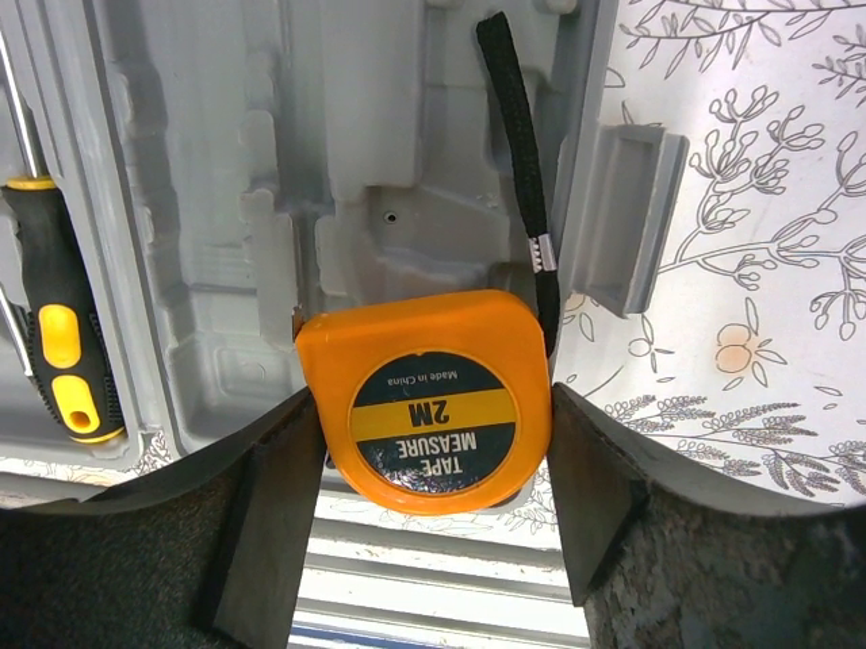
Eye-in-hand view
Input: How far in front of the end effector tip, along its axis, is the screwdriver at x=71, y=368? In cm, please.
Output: 1.3 cm in the pointing direction.
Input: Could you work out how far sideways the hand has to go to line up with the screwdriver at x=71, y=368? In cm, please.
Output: Best guess: 11.2 cm left.
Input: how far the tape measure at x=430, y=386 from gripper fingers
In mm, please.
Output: About 23 mm.
